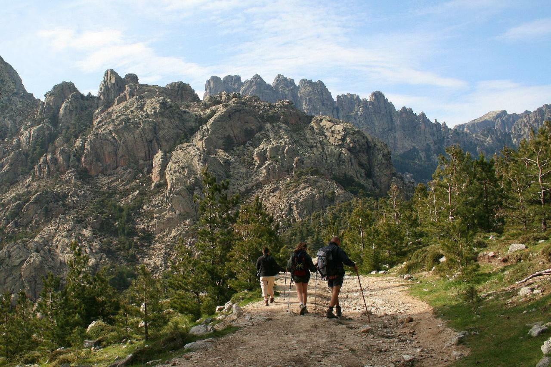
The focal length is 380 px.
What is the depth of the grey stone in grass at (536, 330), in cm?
736.7
